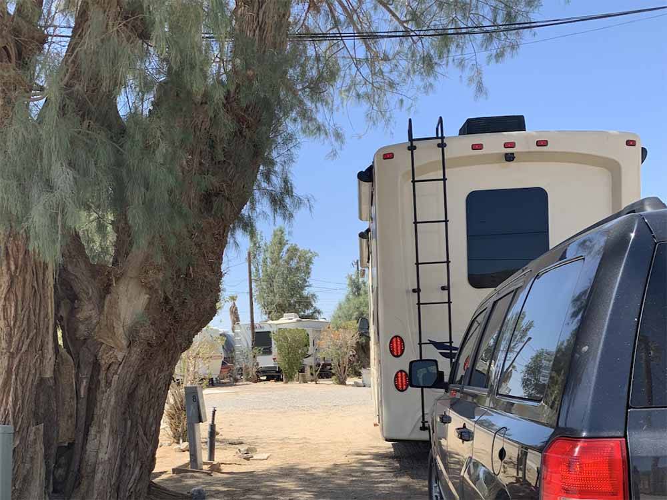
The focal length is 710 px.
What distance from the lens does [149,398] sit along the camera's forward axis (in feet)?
21.2

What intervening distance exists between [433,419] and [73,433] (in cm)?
323

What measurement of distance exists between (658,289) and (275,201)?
224 inches

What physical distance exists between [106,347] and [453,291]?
310cm

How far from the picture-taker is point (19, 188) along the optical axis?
462cm

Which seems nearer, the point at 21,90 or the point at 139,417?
the point at 21,90

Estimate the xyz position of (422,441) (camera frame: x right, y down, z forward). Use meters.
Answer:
(0.80, 1.71, 6.36)

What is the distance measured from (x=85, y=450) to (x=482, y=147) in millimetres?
4377

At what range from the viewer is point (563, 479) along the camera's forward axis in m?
1.72

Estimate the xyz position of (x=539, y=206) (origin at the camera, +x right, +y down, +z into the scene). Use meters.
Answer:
(1.88, -0.40, 6.45)

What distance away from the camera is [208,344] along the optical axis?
1339 centimetres

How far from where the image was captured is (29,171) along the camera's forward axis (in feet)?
15.3

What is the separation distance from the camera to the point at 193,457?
838 cm

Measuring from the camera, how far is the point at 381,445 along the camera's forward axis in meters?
10.5

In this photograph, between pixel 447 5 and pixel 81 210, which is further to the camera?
pixel 447 5

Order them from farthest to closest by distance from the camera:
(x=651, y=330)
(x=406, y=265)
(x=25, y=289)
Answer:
(x=406, y=265)
(x=25, y=289)
(x=651, y=330)

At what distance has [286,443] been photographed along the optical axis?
11.1 m

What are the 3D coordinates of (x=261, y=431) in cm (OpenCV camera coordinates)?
(-131, 331, 1298)

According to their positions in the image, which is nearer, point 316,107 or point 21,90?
point 21,90

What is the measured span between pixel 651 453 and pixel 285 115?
5.32 m

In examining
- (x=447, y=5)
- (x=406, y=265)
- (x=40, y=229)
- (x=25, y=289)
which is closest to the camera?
(x=40, y=229)

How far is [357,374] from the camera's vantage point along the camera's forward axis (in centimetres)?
3036

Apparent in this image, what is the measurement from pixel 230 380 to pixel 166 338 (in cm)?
2459
